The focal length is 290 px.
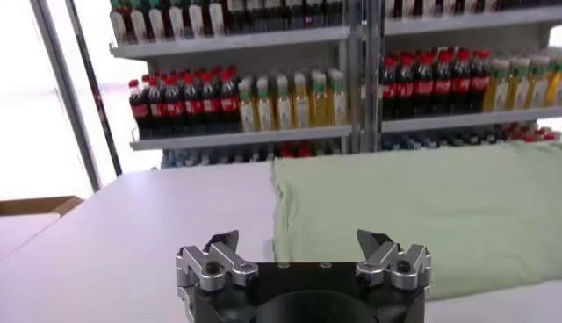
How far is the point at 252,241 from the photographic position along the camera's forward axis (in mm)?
386

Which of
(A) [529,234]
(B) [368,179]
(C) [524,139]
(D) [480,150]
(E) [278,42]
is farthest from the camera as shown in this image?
(C) [524,139]

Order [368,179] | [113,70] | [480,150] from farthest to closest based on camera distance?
[113,70]
[480,150]
[368,179]

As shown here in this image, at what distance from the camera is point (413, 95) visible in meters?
1.131

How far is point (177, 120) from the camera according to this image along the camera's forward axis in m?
1.144

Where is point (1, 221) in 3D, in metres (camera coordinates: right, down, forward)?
(-0.467, 0.095, 0.473)

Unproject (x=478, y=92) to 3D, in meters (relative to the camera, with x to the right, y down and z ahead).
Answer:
(0.759, -0.279, 1.114)

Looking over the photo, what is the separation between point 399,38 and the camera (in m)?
1.325

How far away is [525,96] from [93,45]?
212.4 cm

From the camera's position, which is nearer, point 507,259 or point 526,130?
point 507,259

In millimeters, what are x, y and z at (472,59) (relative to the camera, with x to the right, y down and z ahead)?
(726, -402, 1094)

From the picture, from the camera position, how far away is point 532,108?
1123 millimetres

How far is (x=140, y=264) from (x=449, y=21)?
119.9 cm

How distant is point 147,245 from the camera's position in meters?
0.393

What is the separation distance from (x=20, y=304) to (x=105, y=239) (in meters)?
0.114

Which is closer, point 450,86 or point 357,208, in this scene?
point 357,208

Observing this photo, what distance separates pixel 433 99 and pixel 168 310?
3.834ft

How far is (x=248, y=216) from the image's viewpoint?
0.444m

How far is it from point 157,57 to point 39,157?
1.236m

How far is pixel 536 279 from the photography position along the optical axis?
28.9cm

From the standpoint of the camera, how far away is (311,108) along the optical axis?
45.03 inches

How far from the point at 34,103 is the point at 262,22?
5.382 feet

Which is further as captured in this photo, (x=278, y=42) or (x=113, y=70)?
(x=113, y=70)
